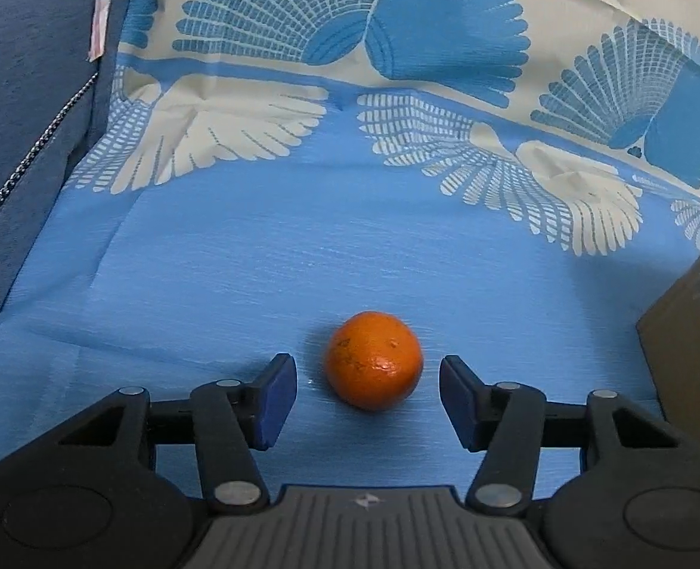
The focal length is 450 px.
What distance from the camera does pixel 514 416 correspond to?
0.087 m

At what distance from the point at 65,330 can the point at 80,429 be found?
115 mm

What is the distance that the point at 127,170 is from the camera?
24.9 centimetres

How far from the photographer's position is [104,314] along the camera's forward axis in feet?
0.572

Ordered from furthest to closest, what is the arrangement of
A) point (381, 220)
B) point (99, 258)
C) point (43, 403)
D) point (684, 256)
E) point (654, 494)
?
point (684, 256) > point (381, 220) > point (99, 258) > point (43, 403) > point (654, 494)

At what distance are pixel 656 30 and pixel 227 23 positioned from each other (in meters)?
0.376

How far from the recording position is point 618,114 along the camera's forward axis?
345 millimetres

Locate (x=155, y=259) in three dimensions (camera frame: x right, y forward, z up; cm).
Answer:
(-9.2, 19.7, 1.1)

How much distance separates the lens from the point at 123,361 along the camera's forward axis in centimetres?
16.6

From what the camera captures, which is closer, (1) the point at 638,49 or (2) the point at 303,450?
(2) the point at 303,450

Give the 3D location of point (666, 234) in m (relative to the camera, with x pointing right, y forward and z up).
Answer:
(0.284, 0.324, 0.041)

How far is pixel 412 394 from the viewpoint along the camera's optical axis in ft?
0.617

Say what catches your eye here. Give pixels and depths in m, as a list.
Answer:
- blue cloth (239,276): 0.204 m

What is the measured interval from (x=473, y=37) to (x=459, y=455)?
0.299 meters

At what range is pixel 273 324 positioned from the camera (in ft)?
0.633

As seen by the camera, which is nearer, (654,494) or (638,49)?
(654,494)

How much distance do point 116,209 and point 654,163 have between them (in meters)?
0.497

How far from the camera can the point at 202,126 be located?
28.7cm
